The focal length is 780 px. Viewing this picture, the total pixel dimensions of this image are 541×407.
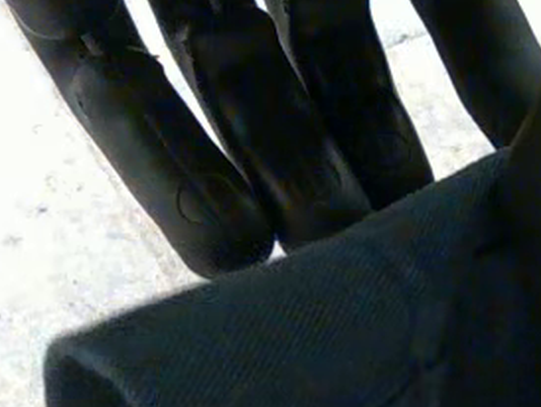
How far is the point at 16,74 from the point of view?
2.130 ft

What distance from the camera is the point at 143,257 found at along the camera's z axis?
640mm

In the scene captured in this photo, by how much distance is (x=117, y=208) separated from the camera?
0.647 metres

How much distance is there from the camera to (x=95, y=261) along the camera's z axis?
0.636 meters

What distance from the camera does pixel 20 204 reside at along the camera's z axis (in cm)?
63.7

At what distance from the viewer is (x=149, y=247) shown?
2.105 feet

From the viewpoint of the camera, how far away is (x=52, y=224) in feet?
2.093
